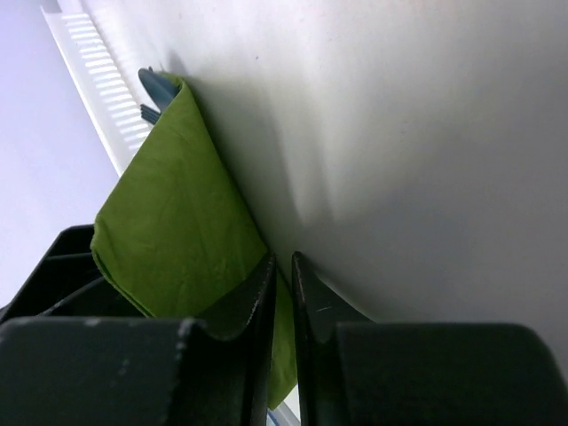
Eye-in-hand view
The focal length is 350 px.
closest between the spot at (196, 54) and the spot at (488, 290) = the spot at (488, 290)
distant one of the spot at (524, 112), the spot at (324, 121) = the spot at (324, 121)
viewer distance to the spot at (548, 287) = 6.5 cm
